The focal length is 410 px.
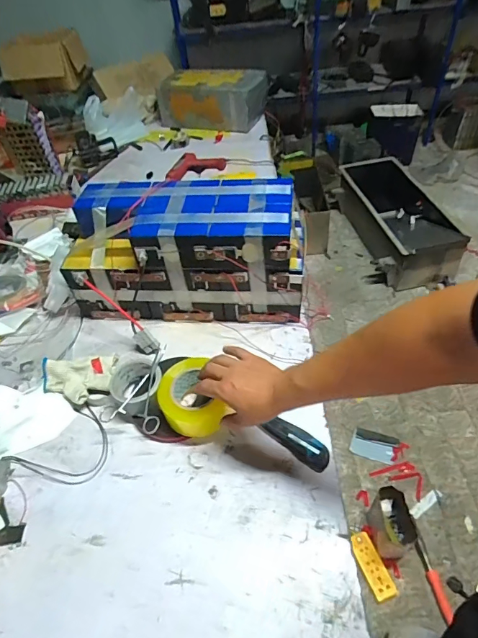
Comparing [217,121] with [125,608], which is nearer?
[125,608]

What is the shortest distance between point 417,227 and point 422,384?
1882mm

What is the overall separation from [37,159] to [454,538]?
5.883ft

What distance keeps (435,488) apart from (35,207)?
5.039ft

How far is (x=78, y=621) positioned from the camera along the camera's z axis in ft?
1.812

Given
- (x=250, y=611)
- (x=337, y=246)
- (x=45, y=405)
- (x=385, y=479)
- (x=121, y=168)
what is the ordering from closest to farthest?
(x=250, y=611)
(x=45, y=405)
(x=385, y=479)
(x=121, y=168)
(x=337, y=246)

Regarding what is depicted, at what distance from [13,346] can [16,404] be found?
0.182 m

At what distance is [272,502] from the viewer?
635 mm

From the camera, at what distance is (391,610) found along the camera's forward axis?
1.111 m

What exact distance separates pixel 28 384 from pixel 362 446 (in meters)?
1.105

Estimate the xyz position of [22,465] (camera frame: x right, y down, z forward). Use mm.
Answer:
(-379, 256, 710)

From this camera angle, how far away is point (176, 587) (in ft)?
1.878

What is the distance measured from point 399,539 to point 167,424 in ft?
2.868

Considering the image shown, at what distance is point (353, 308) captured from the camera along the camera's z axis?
6.235 feet

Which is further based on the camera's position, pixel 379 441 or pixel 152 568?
pixel 379 441

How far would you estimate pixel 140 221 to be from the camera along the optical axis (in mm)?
781

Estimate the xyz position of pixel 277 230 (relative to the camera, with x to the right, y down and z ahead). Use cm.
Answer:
(6.8, -15.6, 71.9)

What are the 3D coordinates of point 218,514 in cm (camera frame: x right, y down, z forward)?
(-3.2, 30.4, 63.2)

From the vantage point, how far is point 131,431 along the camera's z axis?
0.736m

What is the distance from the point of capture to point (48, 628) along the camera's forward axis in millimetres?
552

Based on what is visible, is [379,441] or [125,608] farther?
[379,441]

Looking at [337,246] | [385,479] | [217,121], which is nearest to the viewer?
[385,479]

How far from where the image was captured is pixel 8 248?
111.0cm
